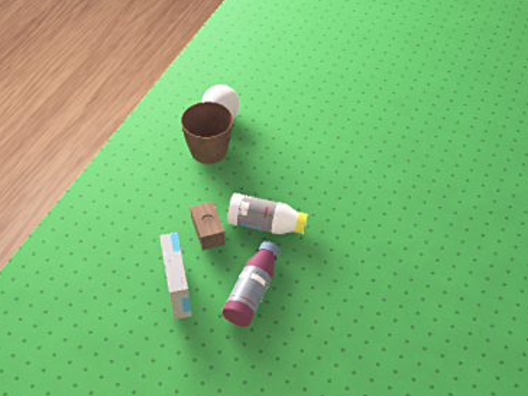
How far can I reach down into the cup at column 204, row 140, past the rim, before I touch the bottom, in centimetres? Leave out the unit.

7

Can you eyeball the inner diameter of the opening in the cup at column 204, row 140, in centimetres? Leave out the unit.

8

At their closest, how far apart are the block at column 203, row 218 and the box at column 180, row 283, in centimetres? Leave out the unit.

4

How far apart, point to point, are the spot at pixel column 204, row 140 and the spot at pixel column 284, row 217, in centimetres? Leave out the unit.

18

